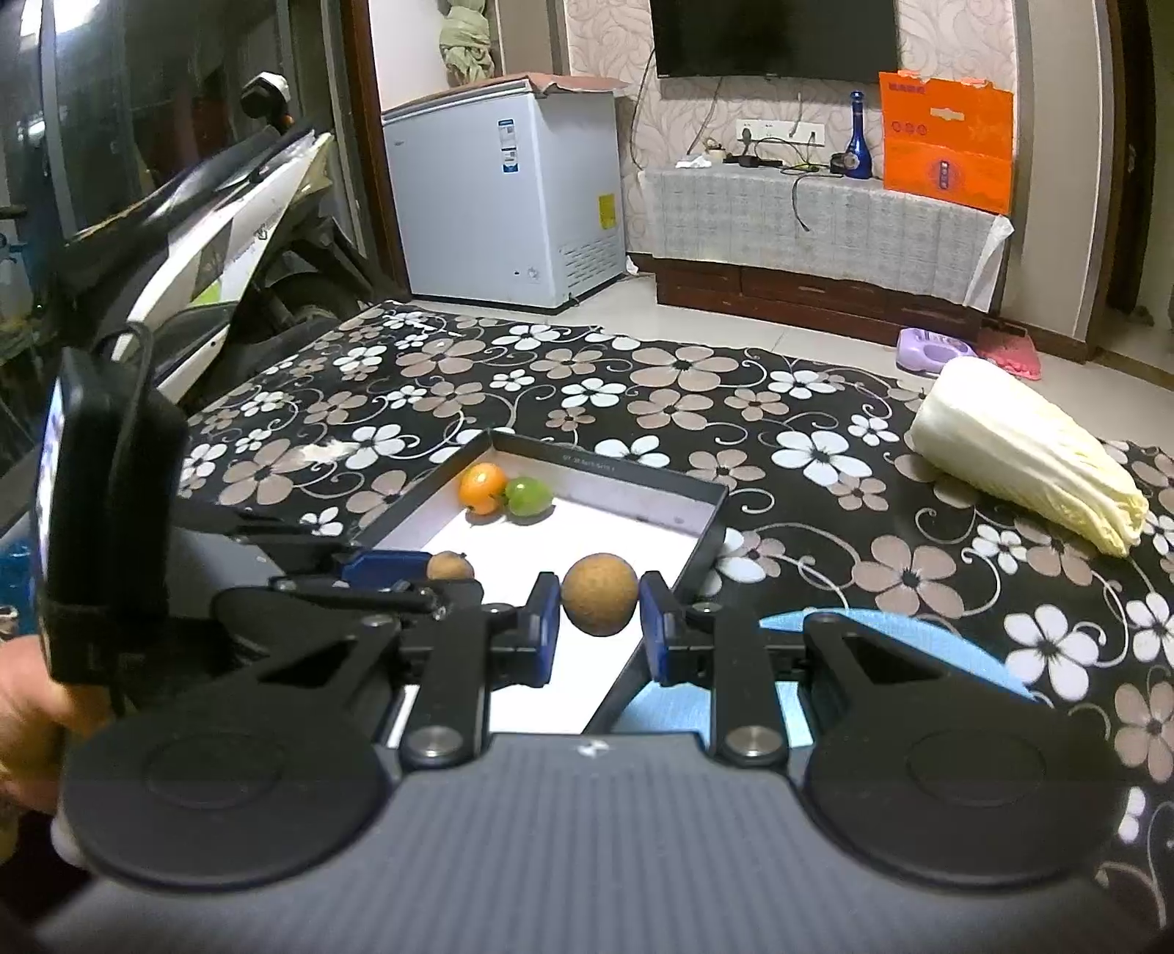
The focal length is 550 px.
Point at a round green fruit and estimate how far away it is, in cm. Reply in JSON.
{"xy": [529, 496], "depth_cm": 34.4}
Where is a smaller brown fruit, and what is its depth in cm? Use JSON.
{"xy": [450, 567], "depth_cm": 24.7}
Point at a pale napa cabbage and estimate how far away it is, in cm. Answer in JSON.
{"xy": [1028, 456], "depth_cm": 27.9}
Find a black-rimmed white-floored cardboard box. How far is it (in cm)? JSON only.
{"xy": [632, 474], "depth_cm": 32.9}
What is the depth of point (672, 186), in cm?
167.5
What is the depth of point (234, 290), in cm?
96.3
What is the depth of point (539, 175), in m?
1.677
